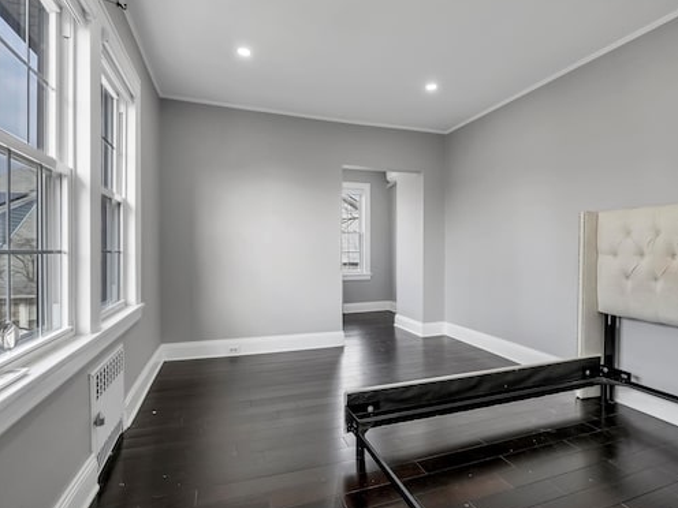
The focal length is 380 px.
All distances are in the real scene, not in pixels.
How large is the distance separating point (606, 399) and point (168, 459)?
2.93 m

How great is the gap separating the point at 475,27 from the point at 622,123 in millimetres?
1314

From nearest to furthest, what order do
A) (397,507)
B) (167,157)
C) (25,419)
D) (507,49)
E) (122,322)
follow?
(25,419), (397,507), (122,322), (507,49), (167,157)

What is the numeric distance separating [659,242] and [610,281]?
0.40 meters

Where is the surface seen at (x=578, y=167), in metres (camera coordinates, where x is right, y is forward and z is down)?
(2.02, 3.04, -0.73)

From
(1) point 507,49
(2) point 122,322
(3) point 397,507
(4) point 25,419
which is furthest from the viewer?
(1) point 507,49

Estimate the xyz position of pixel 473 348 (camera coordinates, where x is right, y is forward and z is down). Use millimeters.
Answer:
(1543, 4214, 1081)

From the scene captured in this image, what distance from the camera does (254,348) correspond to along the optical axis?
4.21 metres

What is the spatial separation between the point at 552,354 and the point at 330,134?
3.29 meters

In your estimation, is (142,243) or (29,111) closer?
(29,111)

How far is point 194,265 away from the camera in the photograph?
406cm

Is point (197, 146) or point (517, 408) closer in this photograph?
point (517, 408)

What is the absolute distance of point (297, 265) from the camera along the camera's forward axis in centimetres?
437

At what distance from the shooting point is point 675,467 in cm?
188

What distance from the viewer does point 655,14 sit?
2.32m

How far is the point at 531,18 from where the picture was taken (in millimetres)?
2416

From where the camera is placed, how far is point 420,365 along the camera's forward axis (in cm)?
369

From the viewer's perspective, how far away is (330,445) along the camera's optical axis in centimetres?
220

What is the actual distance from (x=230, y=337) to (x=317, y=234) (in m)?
1.50

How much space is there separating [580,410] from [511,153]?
246cm

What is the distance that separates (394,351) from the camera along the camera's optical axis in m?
4.19

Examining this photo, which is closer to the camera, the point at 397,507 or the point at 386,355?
the point at 397,507

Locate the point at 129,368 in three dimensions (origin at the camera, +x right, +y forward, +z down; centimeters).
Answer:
(-142, 266, 78)
